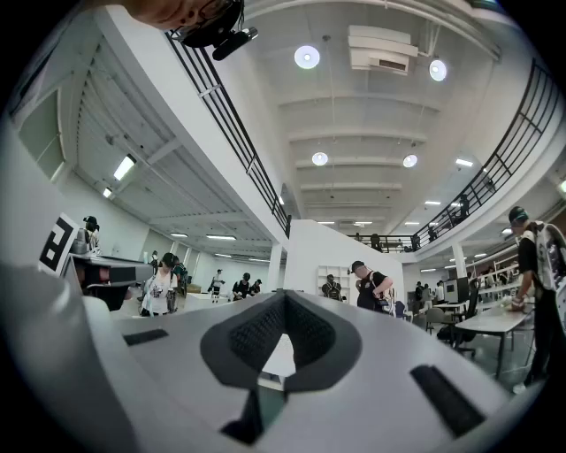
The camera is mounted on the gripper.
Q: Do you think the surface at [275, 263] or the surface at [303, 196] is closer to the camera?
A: The surface at [275, 263]
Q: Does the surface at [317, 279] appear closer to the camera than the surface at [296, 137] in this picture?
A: Yes
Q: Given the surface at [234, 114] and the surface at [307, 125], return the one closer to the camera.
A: The surface at [234, 114]
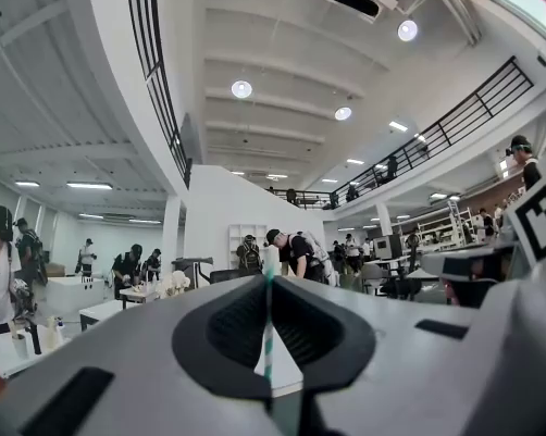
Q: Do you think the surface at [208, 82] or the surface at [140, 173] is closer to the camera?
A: The surface at [140, 173]
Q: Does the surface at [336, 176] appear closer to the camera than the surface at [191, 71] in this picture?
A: No
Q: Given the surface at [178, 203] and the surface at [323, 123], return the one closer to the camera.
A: The surface at [178, 203]
